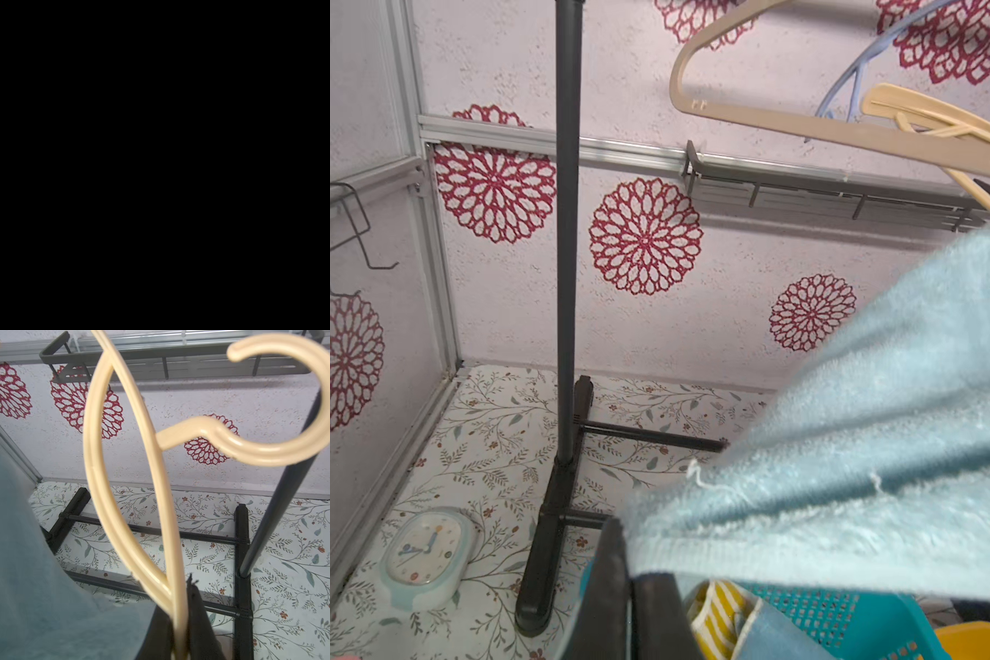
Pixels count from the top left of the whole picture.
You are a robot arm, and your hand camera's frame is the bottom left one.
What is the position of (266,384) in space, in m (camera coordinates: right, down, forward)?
(0.240, -0.244, 0.411)

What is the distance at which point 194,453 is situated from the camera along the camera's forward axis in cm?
59.8

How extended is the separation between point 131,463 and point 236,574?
481 mm

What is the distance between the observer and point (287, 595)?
41.9cm

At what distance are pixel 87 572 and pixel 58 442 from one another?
1.427ft

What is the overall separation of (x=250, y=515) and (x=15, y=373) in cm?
77.3

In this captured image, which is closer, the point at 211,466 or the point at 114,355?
the point at 114,355

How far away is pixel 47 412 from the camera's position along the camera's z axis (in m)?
0.607

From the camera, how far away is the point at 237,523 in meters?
0.523

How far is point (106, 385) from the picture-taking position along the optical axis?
0.094 meters

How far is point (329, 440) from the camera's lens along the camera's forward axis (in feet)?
0.231

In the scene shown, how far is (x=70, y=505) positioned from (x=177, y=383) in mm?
501

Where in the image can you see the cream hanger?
[276,455]

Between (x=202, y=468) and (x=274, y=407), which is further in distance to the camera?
(x=202, y=468)

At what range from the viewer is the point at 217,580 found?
0.468 meters

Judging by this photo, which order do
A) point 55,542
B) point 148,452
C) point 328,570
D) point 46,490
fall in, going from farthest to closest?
point 46,490 > point 55,542 > point 328,570 > point 148,452

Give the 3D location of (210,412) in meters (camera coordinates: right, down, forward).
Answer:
(0.126, -0.209, 0.491)

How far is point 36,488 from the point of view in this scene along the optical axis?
0.797m
